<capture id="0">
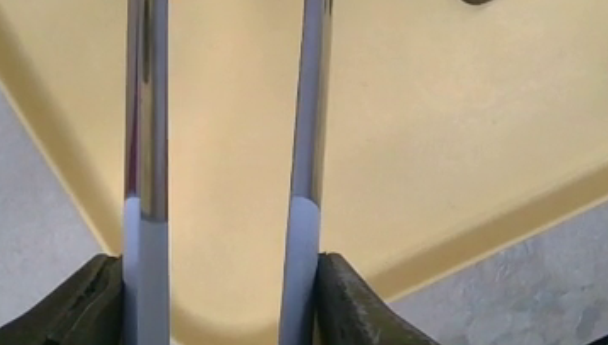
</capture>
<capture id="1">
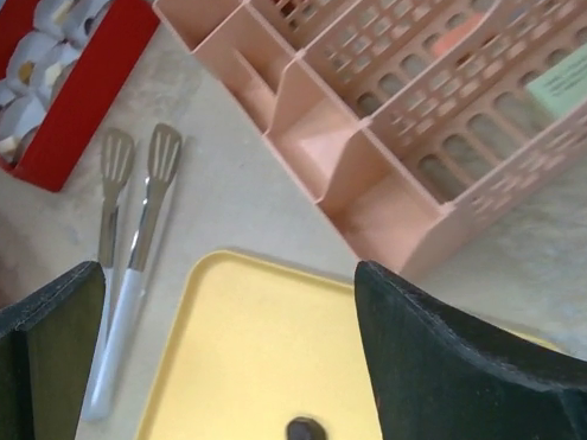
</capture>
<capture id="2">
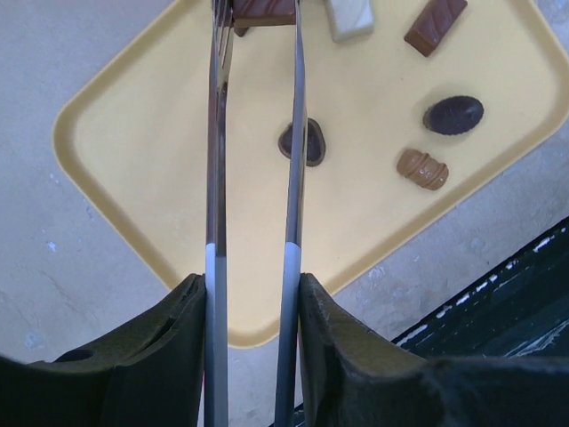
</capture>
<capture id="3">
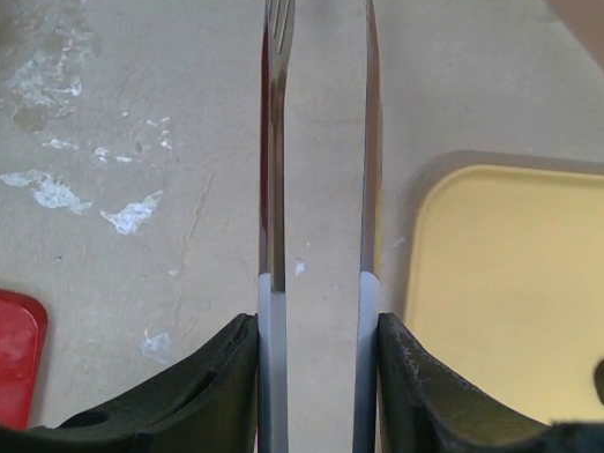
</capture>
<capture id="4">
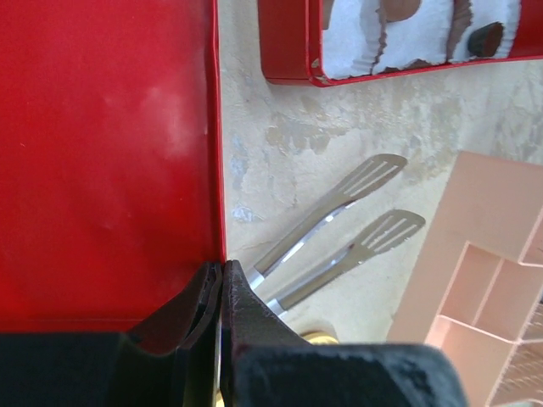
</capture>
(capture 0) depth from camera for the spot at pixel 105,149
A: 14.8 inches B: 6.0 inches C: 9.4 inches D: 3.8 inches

C

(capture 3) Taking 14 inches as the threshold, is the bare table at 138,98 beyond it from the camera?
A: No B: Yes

A

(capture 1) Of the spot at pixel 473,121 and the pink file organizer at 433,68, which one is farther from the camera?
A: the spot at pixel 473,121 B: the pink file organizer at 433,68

A

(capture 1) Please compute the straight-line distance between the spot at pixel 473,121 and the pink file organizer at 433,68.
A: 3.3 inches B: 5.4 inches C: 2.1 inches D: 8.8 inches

A

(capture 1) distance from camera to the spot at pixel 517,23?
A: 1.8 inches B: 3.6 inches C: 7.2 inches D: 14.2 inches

D

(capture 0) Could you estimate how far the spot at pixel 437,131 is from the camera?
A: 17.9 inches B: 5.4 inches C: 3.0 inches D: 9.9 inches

D

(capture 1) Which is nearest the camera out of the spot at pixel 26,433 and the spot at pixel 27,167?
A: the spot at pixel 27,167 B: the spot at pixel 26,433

B

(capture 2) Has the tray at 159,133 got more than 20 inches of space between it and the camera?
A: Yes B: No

B

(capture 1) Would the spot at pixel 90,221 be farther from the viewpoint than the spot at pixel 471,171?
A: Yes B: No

A

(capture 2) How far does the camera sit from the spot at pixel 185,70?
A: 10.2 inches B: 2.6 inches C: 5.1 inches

A

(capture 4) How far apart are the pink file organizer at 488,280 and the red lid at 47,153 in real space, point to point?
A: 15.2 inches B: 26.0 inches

A

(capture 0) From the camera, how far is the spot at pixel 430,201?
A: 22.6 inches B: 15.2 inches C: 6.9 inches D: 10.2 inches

D

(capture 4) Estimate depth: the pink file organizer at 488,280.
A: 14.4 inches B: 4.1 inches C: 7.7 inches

A

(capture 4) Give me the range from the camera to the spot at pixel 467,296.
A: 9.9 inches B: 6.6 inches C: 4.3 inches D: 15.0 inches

D

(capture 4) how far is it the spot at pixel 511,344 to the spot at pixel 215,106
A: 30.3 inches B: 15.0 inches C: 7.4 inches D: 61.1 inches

B

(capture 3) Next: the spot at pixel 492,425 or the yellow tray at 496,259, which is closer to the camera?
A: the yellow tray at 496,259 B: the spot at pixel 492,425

B

